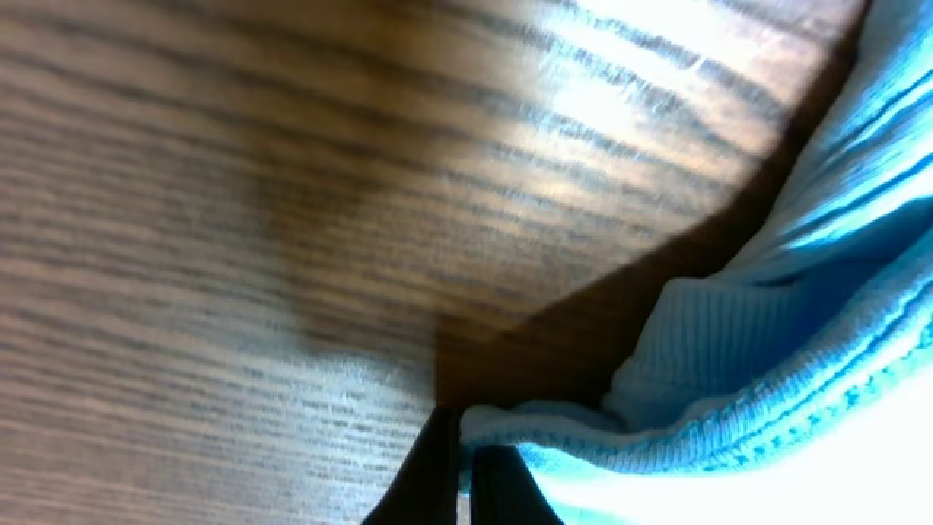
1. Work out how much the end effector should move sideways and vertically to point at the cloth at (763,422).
Right by 1.9 inches, up by 0.6 inches.
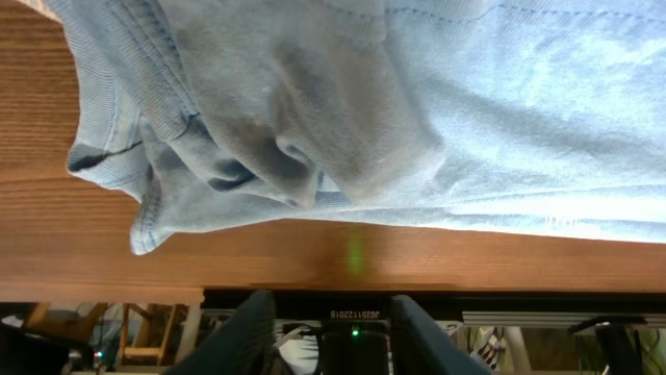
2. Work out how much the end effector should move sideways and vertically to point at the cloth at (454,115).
Right by 1.8 inches, up by 1.6 inches.
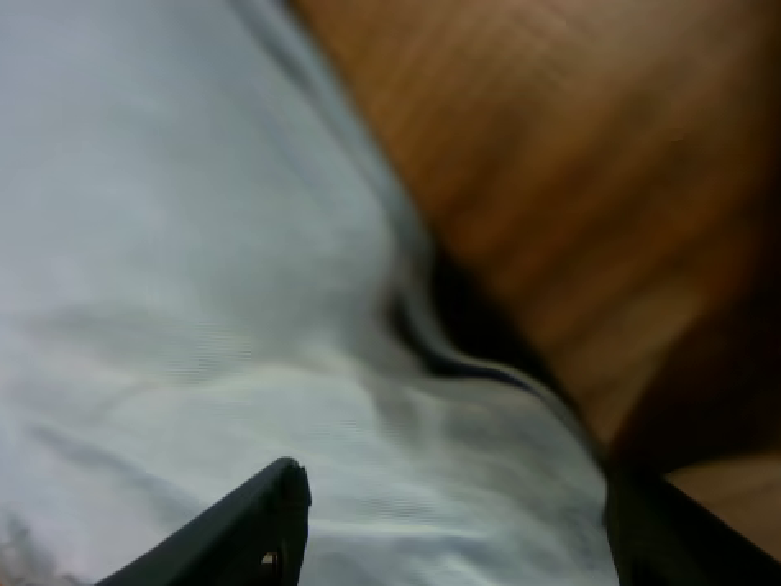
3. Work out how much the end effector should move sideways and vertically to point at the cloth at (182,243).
Left by 2.5 inches, up by 1.2 inches.
